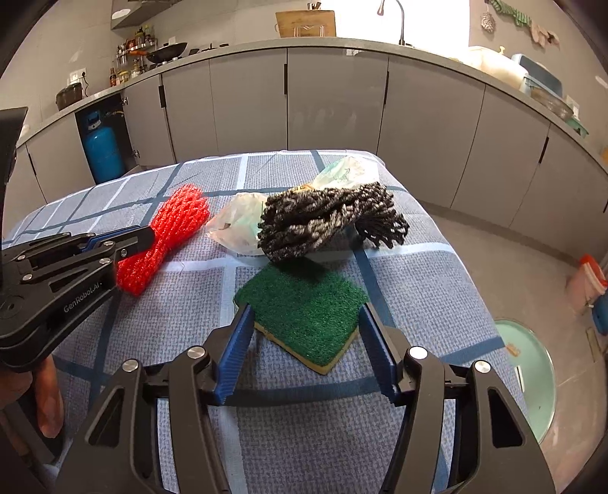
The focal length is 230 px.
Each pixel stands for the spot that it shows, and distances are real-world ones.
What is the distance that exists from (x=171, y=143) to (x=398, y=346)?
1622mm

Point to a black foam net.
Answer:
(327, 220)

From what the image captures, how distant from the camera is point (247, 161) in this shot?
1.004 feet

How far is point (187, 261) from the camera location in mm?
179

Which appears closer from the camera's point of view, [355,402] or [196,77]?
[355,402]

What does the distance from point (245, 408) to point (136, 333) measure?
0.09 metres

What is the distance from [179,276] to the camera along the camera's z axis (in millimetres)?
167

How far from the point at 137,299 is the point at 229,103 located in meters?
1.16

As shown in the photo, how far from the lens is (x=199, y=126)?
1104mm

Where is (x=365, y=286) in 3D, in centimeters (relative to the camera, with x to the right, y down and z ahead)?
(4.4, 2.7, 16.6)

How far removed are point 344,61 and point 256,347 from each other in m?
1.01

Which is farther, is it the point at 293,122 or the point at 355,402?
the point at 293,122

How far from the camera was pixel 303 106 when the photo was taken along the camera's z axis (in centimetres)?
90.2

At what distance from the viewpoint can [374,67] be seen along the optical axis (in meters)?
0.69

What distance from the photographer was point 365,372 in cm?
12.1

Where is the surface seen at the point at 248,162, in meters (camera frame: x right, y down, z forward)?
(-0.079, -0.120, 0.304)

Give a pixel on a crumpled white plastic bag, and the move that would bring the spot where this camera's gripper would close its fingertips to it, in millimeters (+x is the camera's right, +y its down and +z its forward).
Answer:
[239, 224], offset (-50, -55, 41)

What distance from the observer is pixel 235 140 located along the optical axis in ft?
3.65

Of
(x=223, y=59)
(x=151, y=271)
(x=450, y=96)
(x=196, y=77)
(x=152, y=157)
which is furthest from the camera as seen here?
(x=152, y=157)

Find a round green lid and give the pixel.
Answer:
(532,372)

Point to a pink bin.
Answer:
(589, 281)
